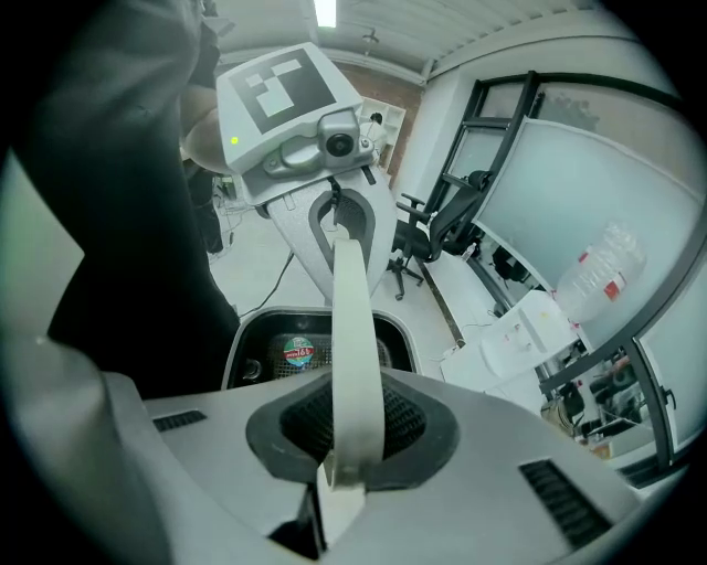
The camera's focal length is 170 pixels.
From the lens, pixel (456, 260) is about 1.55 m away.
From the lens, pixel (400, 289) is about 1.49 m away.
From the lens, pixel (446, 256) is about 1.56 m away.
From the lens, pixel (246, 185) is about 0.10 m away.
